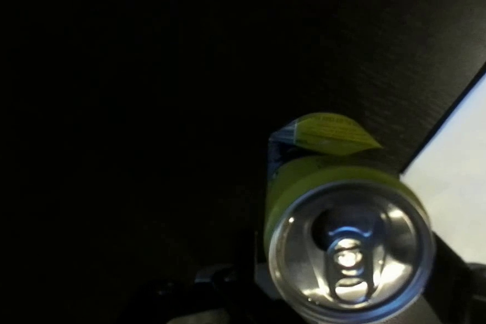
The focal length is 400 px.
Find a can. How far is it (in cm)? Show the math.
Pixel: (350, 240)
Edges: (265, 218), (427, 218)
Apparent size = 427 - 265 = 162 px
True size ~ 6.0 cm
Distance = focal length * true size / apparent size = 400 * 6.0 / 162 = 14.8 cm
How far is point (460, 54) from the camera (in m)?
0.238
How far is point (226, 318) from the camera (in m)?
0.109
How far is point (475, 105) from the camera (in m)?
0.248
